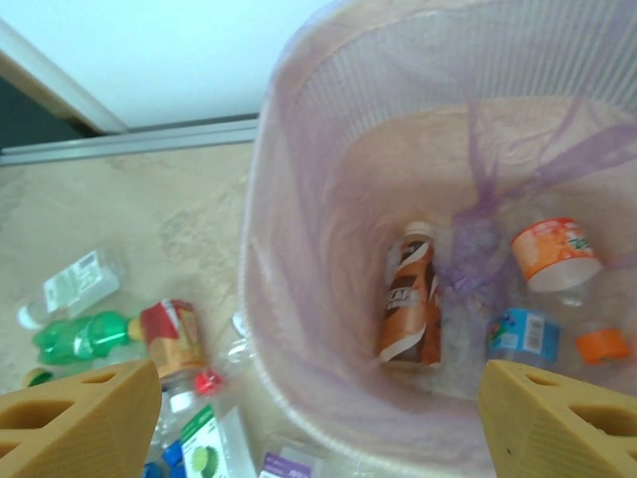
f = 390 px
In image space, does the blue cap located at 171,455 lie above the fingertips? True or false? False.
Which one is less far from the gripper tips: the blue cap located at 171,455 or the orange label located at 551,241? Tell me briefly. the orange label
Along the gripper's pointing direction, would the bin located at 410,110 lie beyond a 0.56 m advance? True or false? false
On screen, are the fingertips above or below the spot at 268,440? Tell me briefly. In the photo, the fingertips are above the spot at 268,440.
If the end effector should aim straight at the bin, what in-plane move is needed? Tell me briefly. Roughly 0.071 m to the right and 0.023 m up.
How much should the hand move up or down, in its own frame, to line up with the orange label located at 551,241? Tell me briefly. You'd move 0.079 m down.
